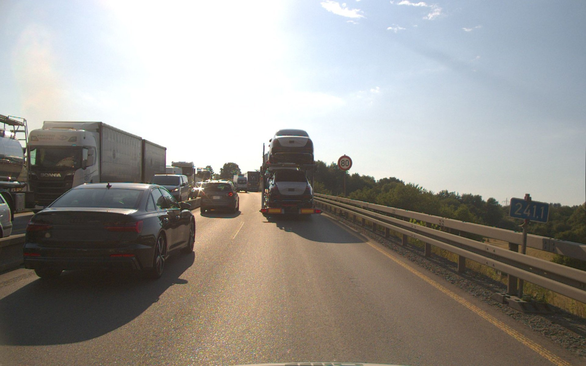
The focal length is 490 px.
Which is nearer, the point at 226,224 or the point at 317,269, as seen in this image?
the point at 317,269

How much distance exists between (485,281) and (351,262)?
266 cm

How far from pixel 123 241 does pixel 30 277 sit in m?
1.16

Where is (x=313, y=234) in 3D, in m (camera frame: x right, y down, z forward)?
(0.50, 1.60, 15.33)

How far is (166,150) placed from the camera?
3872cm

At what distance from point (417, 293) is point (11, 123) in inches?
591

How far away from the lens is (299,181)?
2032 cm

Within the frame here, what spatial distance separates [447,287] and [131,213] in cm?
474

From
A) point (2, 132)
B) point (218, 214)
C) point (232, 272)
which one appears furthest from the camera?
point (218, 214)

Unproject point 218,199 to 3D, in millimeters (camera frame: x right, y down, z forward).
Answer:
(-3780, 894, 23507)

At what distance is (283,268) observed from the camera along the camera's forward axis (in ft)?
29.3

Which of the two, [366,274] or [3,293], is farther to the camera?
[366,274]

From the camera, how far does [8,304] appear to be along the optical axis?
6.09m

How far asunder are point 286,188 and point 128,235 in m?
13.8

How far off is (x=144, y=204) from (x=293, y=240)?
6.41 meters

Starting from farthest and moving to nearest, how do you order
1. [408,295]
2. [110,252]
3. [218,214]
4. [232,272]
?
1. [218,214]
2. [232,272]
3. [408,295]
4. [110,252]

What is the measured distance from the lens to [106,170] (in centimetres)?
2347

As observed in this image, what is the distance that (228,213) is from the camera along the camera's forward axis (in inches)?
940

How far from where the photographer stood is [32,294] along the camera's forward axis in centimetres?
628

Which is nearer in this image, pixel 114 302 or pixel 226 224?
pixel 114 302

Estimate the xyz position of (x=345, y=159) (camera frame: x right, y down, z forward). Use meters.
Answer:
(2.45, -1.02, 25.16)

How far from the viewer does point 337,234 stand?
50.4 ft

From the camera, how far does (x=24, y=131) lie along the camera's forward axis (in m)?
16.8
